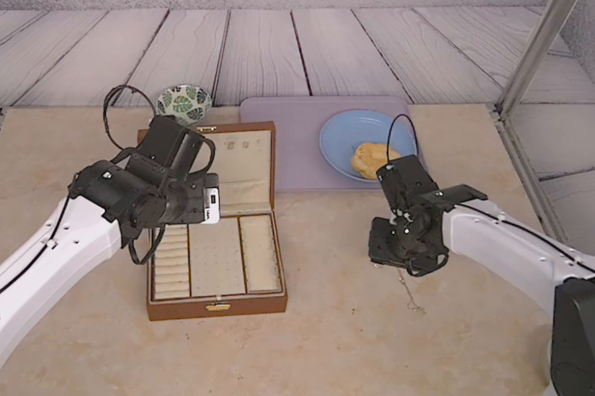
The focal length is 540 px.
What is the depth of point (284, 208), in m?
1.062
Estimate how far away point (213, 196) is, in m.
0.732
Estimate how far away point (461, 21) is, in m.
1.103
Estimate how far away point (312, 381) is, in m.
0.853
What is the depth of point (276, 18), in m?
1.087
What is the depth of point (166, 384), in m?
0.851
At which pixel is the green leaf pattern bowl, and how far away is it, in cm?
(189, 102), 121.7 cm
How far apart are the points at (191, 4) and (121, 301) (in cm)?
57.3
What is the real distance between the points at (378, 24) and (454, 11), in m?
0.149
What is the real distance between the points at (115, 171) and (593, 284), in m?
0.463
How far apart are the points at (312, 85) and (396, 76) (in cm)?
18.6
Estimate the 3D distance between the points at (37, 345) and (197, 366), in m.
0.264
